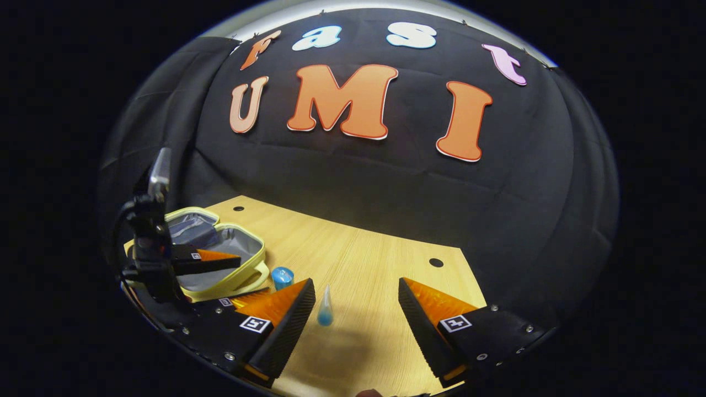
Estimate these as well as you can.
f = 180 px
### Which object has the greater depth, point [427, 257] or point [480, 173]? Reply in plain English.
Point [427, 257], I'd say.

### Which is at less depth: point [237, 245] or point [320, 243]? Reply in plain English.
Point [237, 245] is the nearer one.

### Kindly provide the distance between point [506, 229] and the open suitcase at [255, 246]. Give it in millimeters. Reply in plain English.
852 mm or so.

### Along the viewing direction, how far away is the open suitcase at [255, 246] in millimeters? Reply in plain English.
412 mm, roughly.

### Between point [506, 229] and point [471, 132], what's closest to the camera? Reply in plain English.
Looks like point [471, 132].

### Quick one: depth of point [400, 108] in millimeters? Reply in plain English.
About 447 mm.

